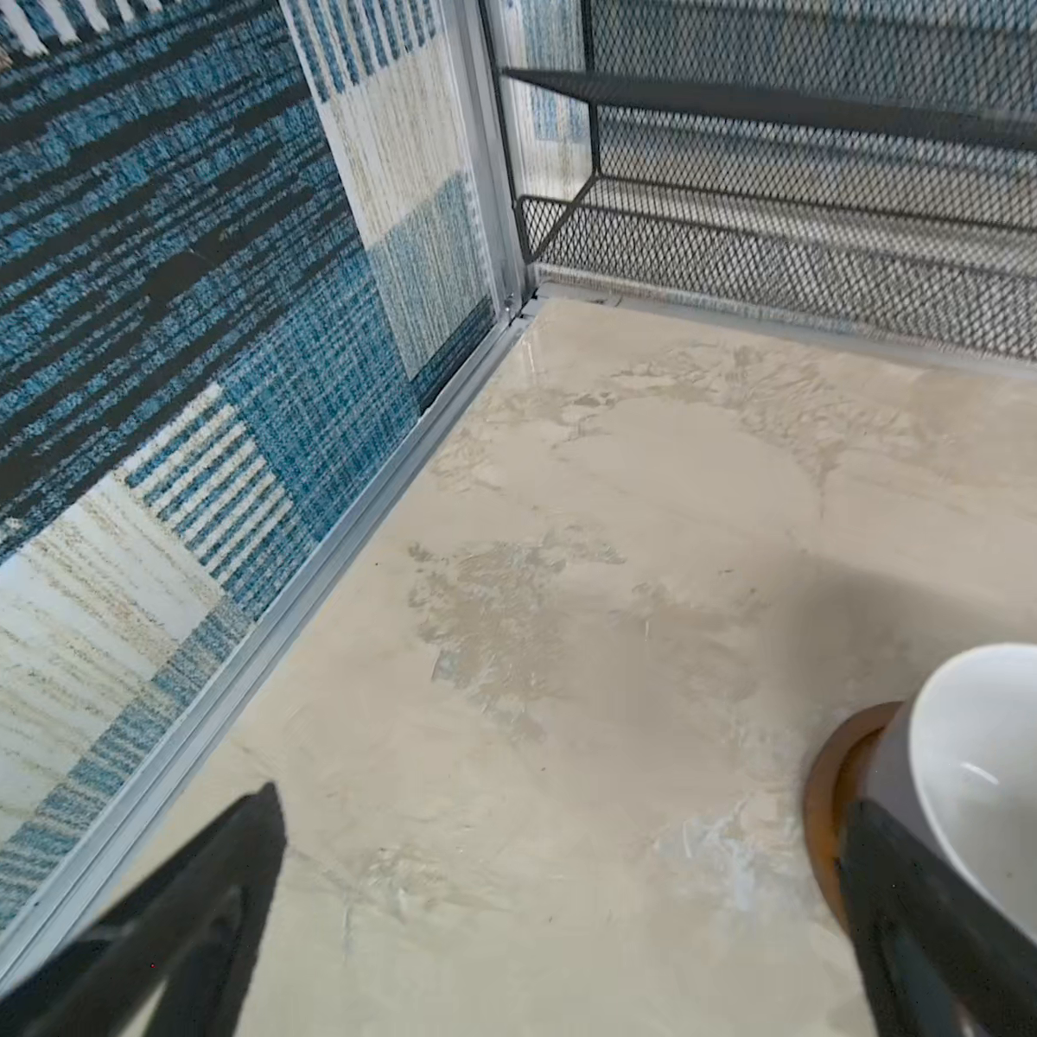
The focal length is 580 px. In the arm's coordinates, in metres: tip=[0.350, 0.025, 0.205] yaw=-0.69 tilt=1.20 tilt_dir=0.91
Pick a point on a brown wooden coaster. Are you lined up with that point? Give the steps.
Brown wooden coaster: pixel (846, 753)
Where the gripper would land if lowered straight down: (587, 969)
Gap right in the image: about 0.119 m
Gap up in the image: about 0.068 m
Image right, in the arm's axes = (cos(yaw), sin(yaw)) = (cos(-0.69), sin(-0.69)) = (0.771, -0.637)
Image up, in the arm's axes = (-sin(yaw), cos(yaw)) = (0.637, 0.771)
Move = gap right * image right + gap up * image up = 0.119 * (0.771, -0.637) + 0.068 * (0.637, 0.771) = (0.135, -0.023) m
New position = tip + move = (0.350, 0.025) + (0.135, -0.023) = (0.485, 0.002) m
Distance to move = sqrt(0.135^2 + (-0.023)^2) = 0.137 m
Lined up (within 0.02 m)? 0.137 >= 0.02, so no
